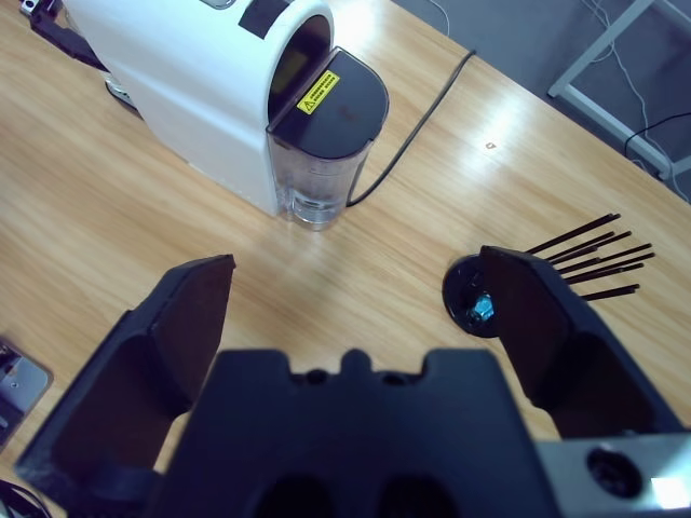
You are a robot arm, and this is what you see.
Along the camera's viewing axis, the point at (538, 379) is 0.09 m out.
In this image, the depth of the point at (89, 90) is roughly 0.40 m.
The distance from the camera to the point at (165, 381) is 0.08 m.
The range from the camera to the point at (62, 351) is 0.33 m.
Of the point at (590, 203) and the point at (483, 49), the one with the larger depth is the point at (483, 49).
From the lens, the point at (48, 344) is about 0.33 m away.
